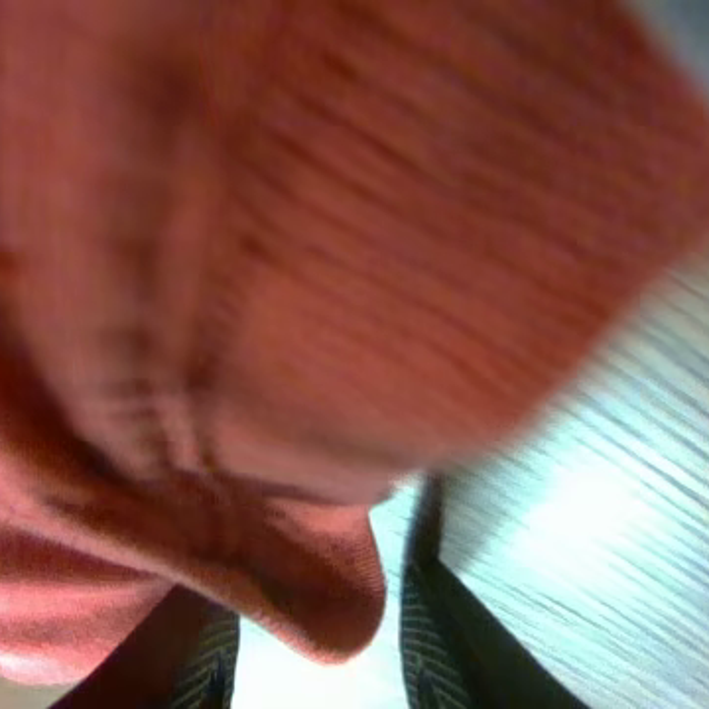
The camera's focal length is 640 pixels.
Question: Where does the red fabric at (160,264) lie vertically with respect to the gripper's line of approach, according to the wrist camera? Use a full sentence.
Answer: Seen from the wrist camera, the red fabric sits off the gripper axis vertically, at 48mm up.

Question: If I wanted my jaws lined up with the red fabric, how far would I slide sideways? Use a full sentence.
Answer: The side offset from the fingertips to the red fabric works out to 20mm left.

